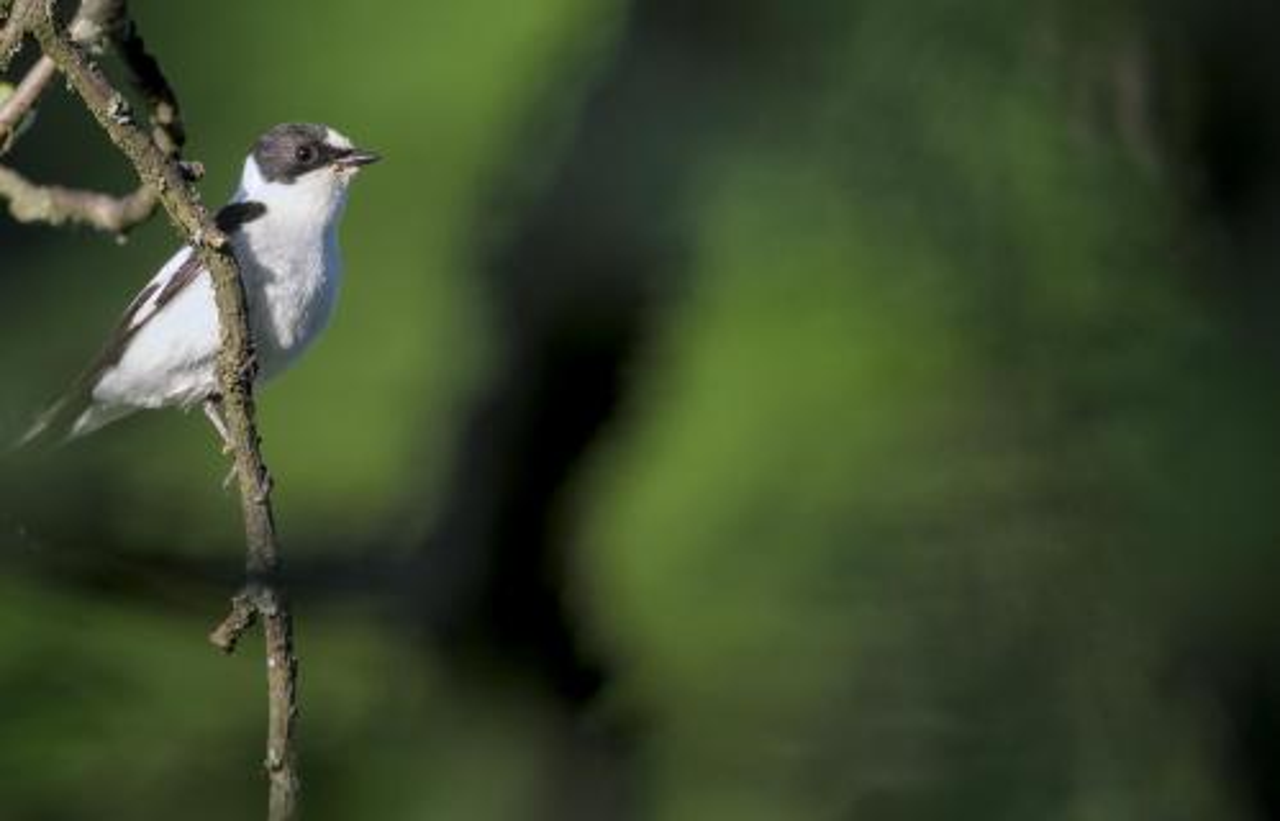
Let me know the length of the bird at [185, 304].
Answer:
12.5cm
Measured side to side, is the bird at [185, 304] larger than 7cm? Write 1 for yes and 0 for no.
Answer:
0
